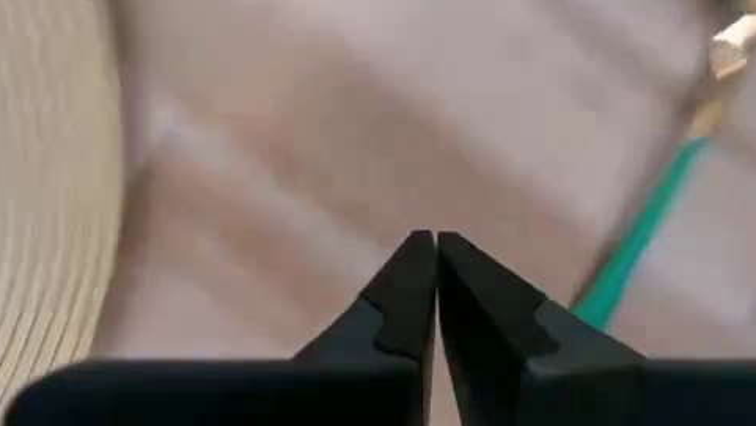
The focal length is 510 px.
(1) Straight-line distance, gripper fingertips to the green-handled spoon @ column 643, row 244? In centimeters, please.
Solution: 7.3
